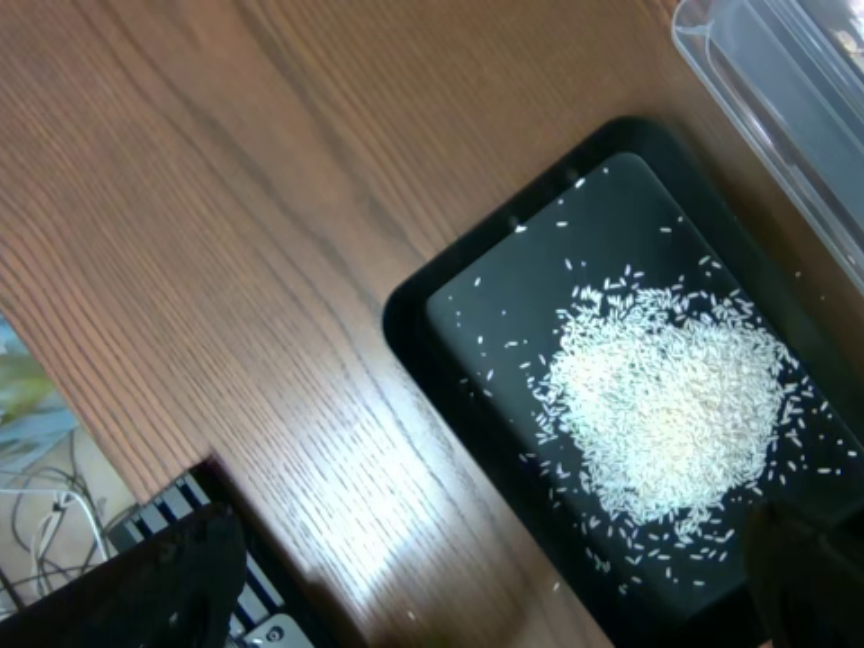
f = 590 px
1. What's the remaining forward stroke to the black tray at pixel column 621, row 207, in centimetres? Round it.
27 centimeters
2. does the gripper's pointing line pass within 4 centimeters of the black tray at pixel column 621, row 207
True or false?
False
